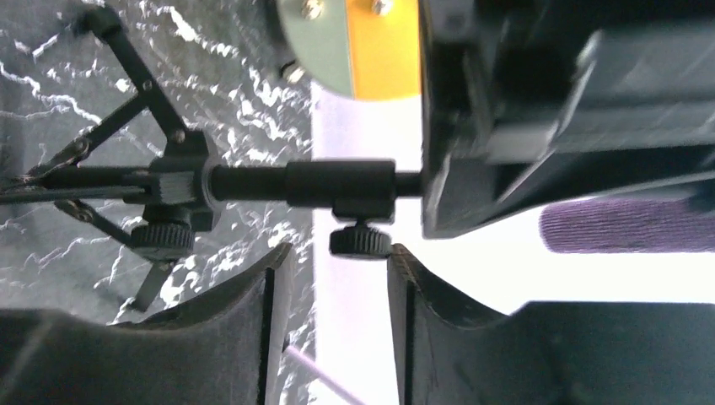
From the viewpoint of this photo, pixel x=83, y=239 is 184 mm away.
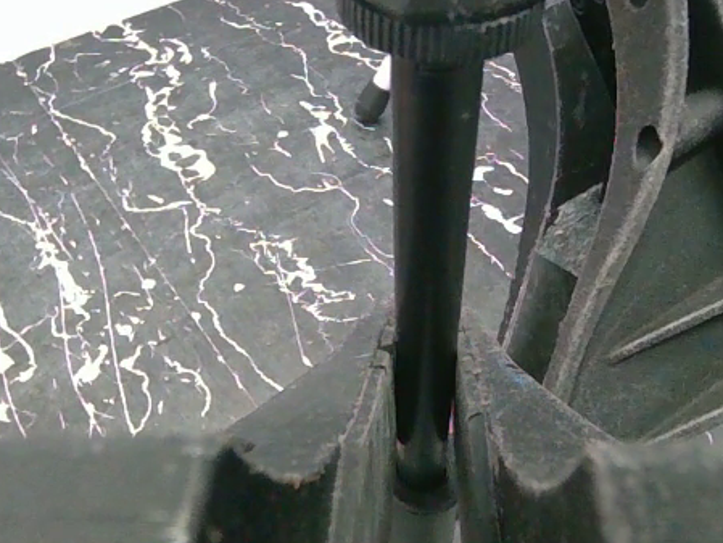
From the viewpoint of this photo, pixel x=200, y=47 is 528 mm away.
